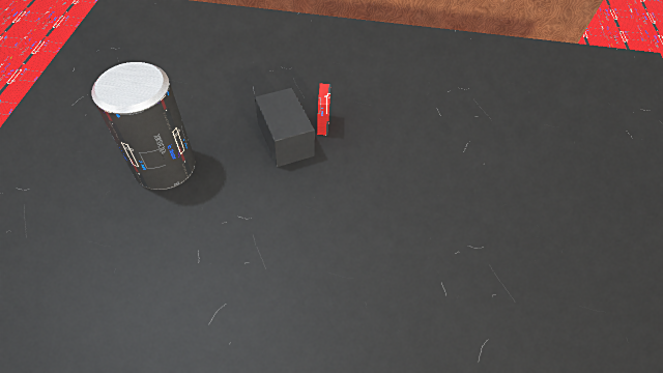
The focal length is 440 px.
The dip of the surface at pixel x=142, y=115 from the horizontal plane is 89 deg.
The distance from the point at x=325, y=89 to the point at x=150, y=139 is 19.7 centimeters.
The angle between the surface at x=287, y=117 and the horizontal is 0 deg.
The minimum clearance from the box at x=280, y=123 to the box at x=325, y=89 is 1.6 centimeters.
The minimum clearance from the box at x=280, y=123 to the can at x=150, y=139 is 8.3 centimeters.
